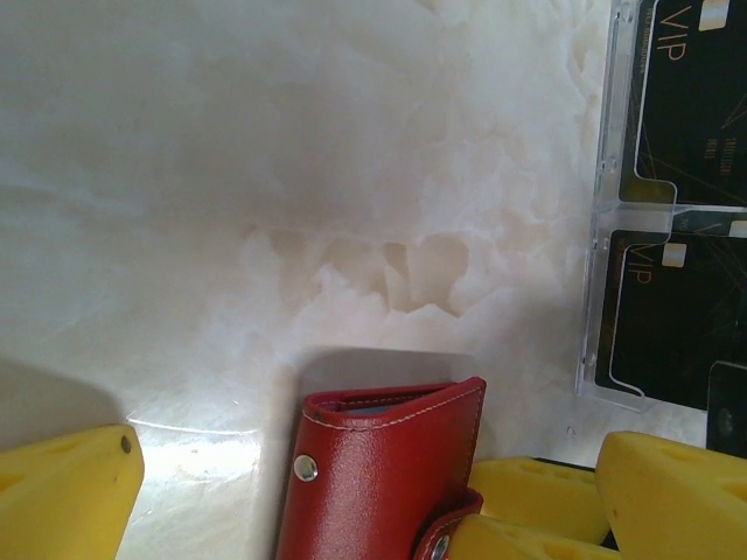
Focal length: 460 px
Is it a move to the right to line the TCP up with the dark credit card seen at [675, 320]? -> Yes.
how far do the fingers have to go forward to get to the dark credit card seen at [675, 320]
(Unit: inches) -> 4.6 in.
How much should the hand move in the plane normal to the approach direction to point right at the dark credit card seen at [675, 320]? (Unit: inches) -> 5.7 in right, 1.5 in down.
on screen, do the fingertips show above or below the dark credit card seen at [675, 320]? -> Below.
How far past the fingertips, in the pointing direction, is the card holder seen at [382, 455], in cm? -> 2.0 cm.
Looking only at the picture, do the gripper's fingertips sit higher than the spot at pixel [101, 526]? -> Yes.
